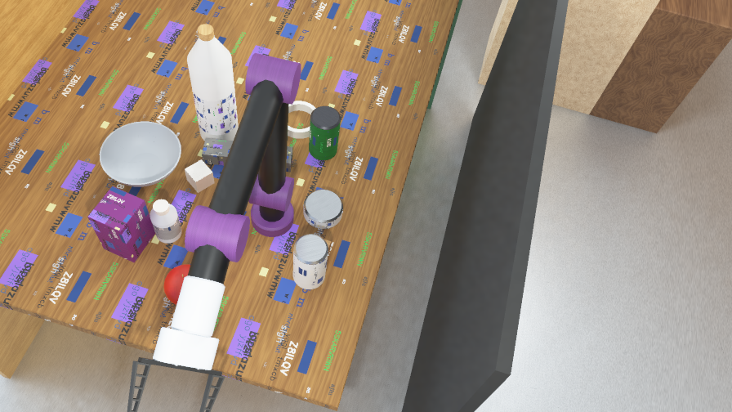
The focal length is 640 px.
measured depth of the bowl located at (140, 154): 1.43m.
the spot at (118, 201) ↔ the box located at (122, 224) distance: 0.05m.
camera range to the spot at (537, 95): 1.11m.
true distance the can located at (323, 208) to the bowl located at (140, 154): 0.43m.
